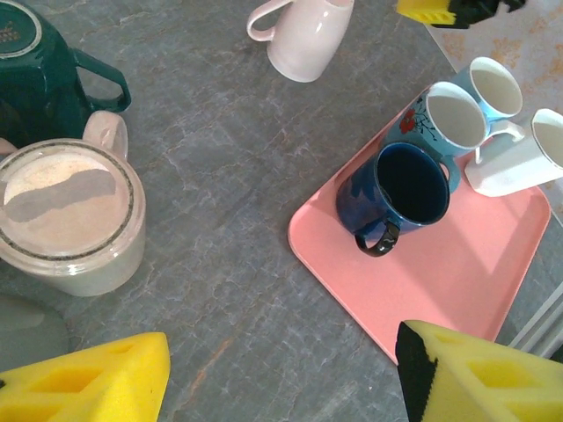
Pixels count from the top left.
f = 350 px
[request] What is the distance between the camera and the surface at (363, 363) in mm? No need to be exact. Say it as you would aloud.
[reply] Three hundred fifty millimetres.
[request] Is it the tray near (439, 290) or the surface at (108, 256) that's closer to the camera?
[reply] The surface at (108, 256).
[request] When you look at this photo, can you tell me which of the two, the surface at (284, 369) or the surface at (308, 115), is positioned farther away from the camera that took it?
[reply] The surface at (308, 115).
[request] If I'm looking through this camera, how far away is the surface at (427, 105) in mm? No need to be exact. Say it as you would aloud.
[reply] Three hundred fifty millimetres.
[request] Give the 3D distance separating the surface at (284, 369) and the tray near (439, 290). (in mm) No need to be exact. Say it as you would aloud.
[reply] Two hundred fourteen millimetres.
